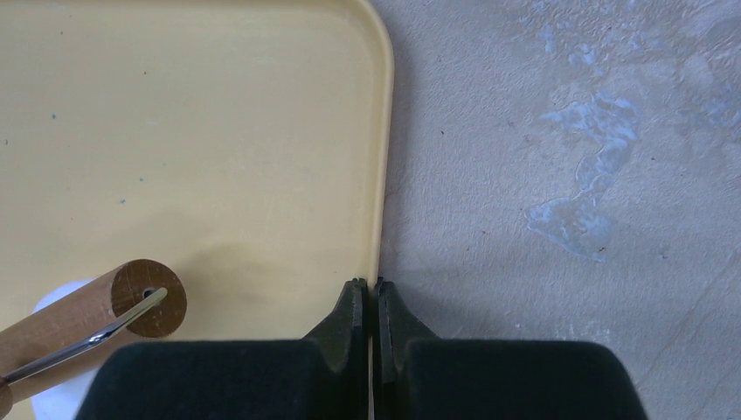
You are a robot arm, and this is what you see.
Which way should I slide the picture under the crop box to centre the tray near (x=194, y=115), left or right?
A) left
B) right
B

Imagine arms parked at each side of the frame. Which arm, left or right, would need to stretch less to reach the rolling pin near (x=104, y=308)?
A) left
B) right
A

